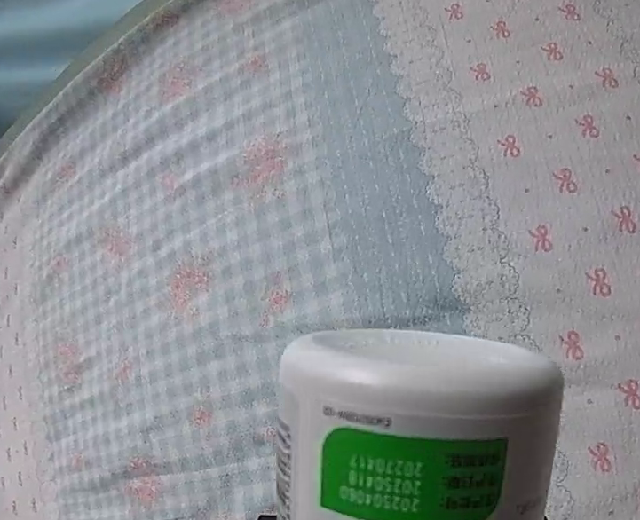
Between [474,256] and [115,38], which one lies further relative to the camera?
[115,38]

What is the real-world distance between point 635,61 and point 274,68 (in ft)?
0.876

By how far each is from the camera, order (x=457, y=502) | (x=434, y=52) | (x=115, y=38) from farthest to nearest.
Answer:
(x=115, y=38) → (x=434, y=52) → (x=457, y=502)

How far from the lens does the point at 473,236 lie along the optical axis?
0.305 m

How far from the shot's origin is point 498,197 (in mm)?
303

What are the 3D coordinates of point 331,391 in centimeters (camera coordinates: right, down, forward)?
(0.2, 1.9, 7.6)

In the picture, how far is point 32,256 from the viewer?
0.561 metres

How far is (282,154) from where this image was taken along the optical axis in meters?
0.394

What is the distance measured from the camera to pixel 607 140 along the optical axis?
27.6cm

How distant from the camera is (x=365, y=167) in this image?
355 millimetres

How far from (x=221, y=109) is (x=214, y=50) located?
0.075 m

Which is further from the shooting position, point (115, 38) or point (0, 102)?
point (0, 102)

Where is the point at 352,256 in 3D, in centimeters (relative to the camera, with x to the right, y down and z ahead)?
(2.0, -0.3, 34.2)

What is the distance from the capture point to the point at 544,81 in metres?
0.305

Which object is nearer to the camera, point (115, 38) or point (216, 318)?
point (216, 318)

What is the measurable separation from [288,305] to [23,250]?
0.399 m

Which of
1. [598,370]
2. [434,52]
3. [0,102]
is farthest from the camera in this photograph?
[0,102]

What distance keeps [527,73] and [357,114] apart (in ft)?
0.385

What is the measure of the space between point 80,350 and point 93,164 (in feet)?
0.623

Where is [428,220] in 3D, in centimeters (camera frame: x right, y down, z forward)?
(6.4, -2.5, 32.2)

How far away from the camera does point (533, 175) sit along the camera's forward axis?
294 millimetres

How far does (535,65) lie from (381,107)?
0.347 feet

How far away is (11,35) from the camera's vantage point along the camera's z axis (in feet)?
2.614
